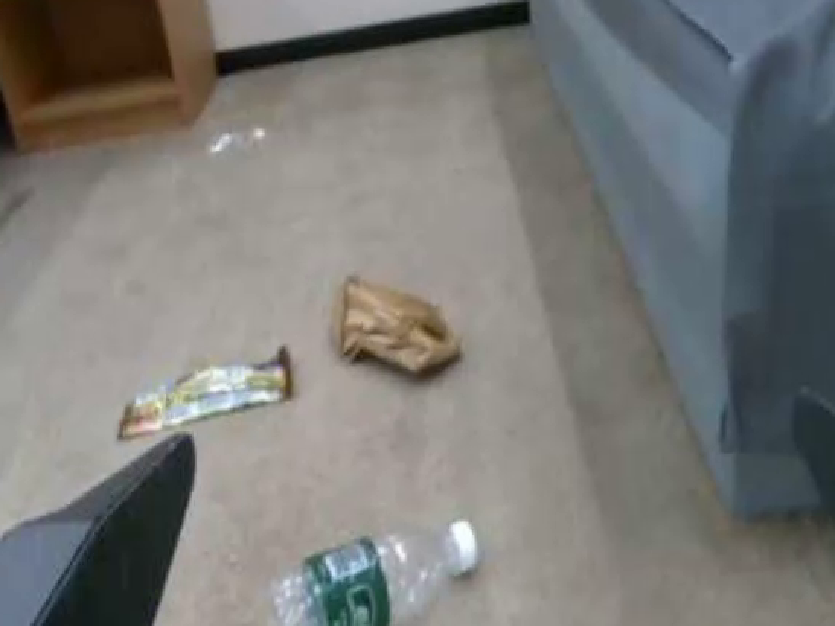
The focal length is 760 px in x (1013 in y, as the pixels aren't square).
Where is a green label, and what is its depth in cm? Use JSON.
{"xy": [352, 591], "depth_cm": 57.5}
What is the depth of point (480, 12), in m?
1.92
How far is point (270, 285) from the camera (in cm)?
109.1
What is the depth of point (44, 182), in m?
1.52
